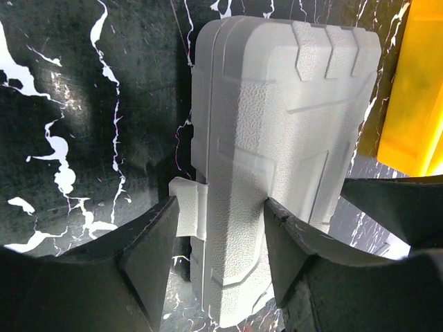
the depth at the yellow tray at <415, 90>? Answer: 28.7 cm
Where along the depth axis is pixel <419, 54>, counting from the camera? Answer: 26.8 cm
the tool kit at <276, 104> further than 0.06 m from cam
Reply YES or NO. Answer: YES
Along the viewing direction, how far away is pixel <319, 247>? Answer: 7.9 cm
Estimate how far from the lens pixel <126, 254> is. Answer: 7.2 cm
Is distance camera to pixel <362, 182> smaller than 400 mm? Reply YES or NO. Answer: YES
